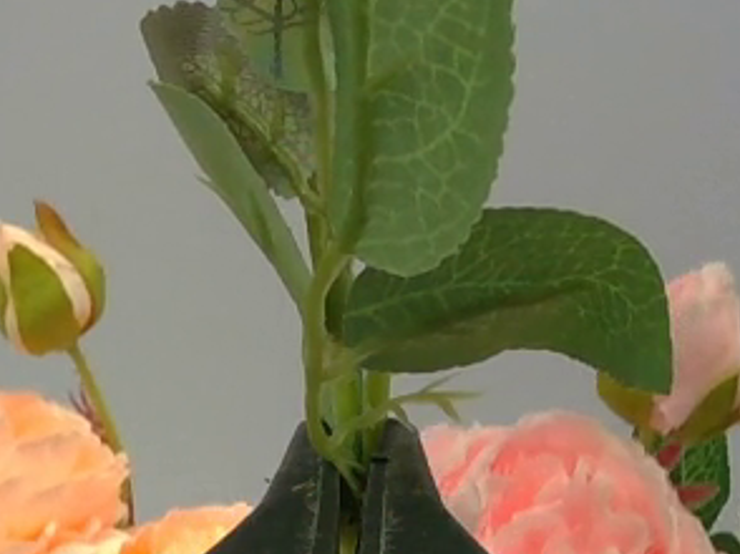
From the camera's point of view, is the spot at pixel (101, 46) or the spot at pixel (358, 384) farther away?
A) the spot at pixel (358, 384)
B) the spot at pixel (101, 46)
B) the spot at pixel (101, 46)
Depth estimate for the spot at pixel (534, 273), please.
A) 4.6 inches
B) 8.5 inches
A) 4.6 inches
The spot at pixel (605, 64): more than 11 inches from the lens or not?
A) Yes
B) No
A) Yes
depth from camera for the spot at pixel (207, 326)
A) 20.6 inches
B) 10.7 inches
A) 20.6 inches
